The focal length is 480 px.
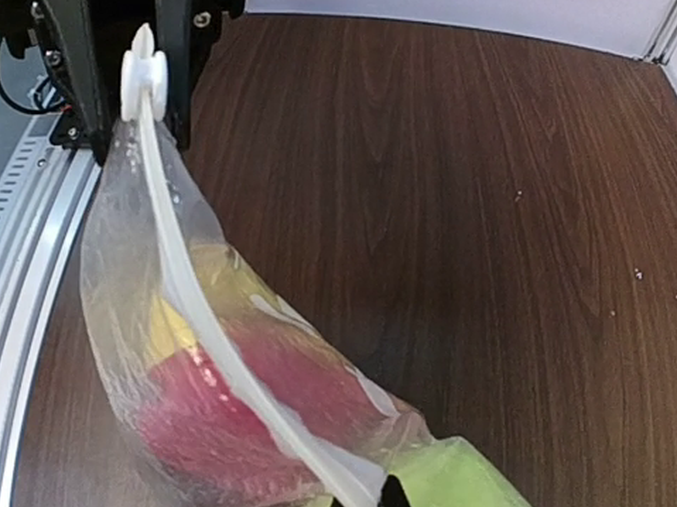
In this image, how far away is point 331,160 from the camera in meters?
0.445

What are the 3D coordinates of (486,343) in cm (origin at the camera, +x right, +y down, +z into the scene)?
(11.5, 7.1, 35.8)

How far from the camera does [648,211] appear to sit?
428 millimetres

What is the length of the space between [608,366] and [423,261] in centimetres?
18.3

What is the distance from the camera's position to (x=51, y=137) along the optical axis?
1.468ft

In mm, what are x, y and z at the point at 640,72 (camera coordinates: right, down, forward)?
(427, -256, 552)

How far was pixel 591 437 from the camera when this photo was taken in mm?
319

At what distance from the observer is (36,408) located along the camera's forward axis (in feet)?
1.047

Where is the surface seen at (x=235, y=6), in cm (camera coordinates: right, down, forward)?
(-4.4, -10.2, 17.8)

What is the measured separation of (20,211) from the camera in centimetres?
40.9

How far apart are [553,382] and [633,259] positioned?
0.159m

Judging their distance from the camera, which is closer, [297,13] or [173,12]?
[173,12]

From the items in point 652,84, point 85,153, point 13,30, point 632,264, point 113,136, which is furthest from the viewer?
point 652,84

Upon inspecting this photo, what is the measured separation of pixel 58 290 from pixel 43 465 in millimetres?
150

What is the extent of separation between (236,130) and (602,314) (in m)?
0.386

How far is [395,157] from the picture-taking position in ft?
1.472

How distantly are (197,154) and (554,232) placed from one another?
34.6 centimetres

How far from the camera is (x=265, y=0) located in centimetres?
59.1

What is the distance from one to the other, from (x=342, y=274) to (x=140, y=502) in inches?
9.31

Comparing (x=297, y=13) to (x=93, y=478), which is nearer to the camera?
(x=93, y=478)

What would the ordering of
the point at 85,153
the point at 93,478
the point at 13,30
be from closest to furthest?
1. the point at 13,30
2. the point at 93,478
3. the point at 85,153

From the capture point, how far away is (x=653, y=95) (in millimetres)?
528

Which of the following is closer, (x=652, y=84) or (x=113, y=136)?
(x=113, y=136)
